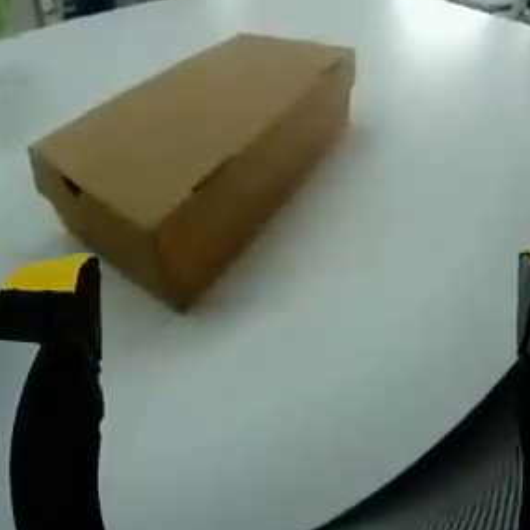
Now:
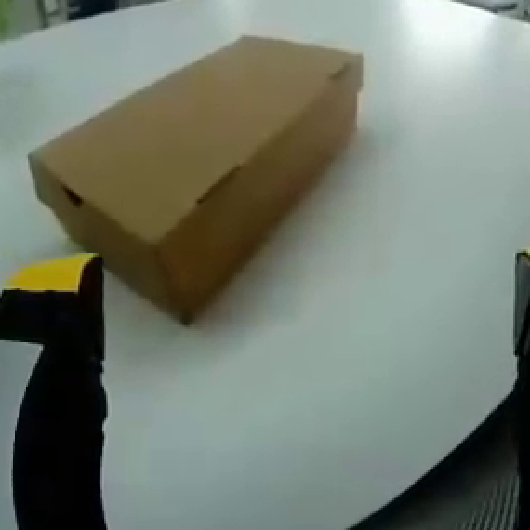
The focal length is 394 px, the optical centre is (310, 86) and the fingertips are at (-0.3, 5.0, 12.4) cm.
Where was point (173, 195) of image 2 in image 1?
[169, 184]
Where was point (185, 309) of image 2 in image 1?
[180, 298]
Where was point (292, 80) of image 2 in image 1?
[284, 75]
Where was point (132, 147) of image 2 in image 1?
[129, 140]
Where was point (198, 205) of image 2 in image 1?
[193, 193]
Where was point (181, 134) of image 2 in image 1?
[176, 127]
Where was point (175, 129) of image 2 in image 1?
[170, 122]
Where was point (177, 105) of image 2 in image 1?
[172, 99]
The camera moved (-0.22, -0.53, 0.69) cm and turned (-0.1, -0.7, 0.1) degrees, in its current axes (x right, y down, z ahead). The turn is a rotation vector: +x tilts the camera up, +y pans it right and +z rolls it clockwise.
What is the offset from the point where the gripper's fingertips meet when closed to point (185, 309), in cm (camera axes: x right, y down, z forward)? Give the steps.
Match in image 1: (180, 298)
Lens distortion: too large to triangulate
Depth by eye: about 21.5 cm
Right of the camera: about -8.1 cm
Down from the camera: about 14.4 cm
From the fingertips = (right, down, depth) - fingertips = (-8.1, 14.4, 21.5) - (-0.3, 5.0, 12.4) = (-7.8, 9.4, 9.1) cm
Between the fingers? no
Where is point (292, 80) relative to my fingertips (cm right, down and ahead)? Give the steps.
Match in image 1: (284, 75)
Lens distortion: small
Without the rotation = (284, 75) rotated by (0.1, 0.7, -0.1) degrees = (289, 74)
Disparity in y = 74 - 80 = -6 px, too small to triangulate
Depth by eye: about 35.5 cm
Right of the camera = (x - centre x) * depth / focal length = (292 - 310) * 35.5 / 394 = -1.6 cm
Down from the camera = (y - centre y) * depth / focal length = (80 - 86) * 35.5 / 394 = -0.5 cm
From the fingertips = (right, down, depth) - fingertips = (-1.6, -0.5, 35.5) - (-0.3, 5.0, 12.4) = (-1.3, -5.5, 23.1) cm
Between the fingers? no
